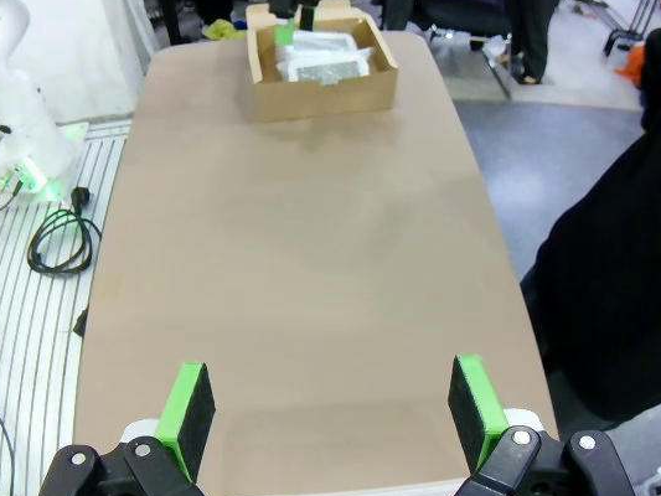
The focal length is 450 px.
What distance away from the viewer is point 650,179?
46.1cm

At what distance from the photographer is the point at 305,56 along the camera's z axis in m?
0.76

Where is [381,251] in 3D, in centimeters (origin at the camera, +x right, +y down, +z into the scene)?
(7.0, 0.4, 61.9)

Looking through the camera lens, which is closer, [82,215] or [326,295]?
[326,295]

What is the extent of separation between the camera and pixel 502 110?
7.140ft

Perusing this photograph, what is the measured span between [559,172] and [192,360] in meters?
1.99

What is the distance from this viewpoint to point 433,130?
75.3 centimetres

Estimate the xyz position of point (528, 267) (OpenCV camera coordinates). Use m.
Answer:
(0.787, 0.078, 1.681)

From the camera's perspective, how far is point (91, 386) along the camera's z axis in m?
0.50

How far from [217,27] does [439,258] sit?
1.94 m

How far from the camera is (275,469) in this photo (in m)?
0.46

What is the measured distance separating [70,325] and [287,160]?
46.9cm

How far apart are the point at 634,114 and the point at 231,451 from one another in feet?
9.66

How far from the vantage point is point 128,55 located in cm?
184.7

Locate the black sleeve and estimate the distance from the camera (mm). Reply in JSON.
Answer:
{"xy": [652, 246], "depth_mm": 459}

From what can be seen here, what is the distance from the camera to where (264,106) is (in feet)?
2.38

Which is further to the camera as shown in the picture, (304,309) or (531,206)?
(531,206)

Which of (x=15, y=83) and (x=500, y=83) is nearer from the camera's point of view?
(x=15, y=83)
